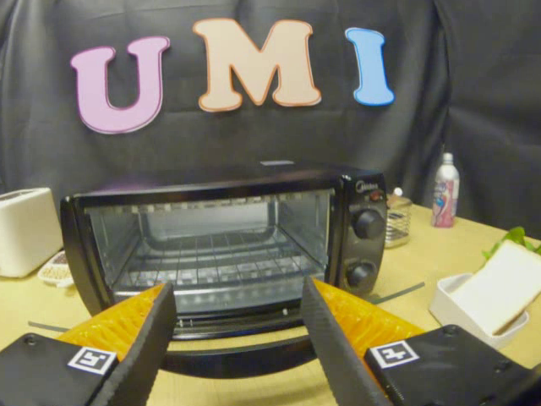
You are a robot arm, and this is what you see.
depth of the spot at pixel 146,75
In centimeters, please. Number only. 62.4
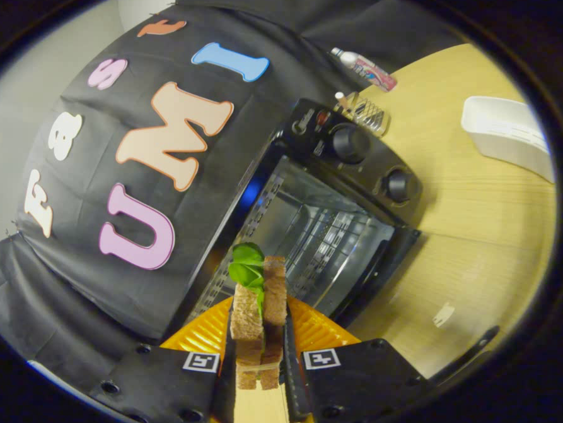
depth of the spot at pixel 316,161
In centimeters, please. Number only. 16.0
